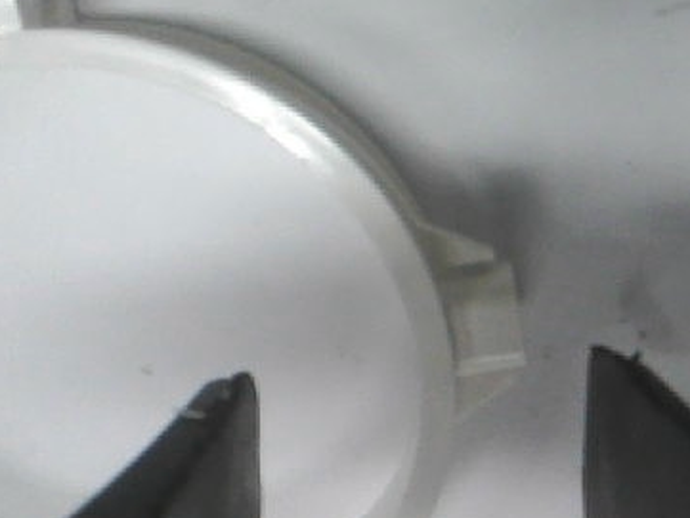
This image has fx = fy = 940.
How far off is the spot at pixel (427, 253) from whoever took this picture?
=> Somewhere near 0.151m.
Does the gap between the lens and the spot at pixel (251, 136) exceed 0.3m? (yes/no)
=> no
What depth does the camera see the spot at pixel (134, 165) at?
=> The camera is 0.167m from the spot at pixel (134, 165).
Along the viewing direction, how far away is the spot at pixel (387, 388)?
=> Somewhere near 0.173m.
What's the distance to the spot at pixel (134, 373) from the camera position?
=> Approximately 0.179m.
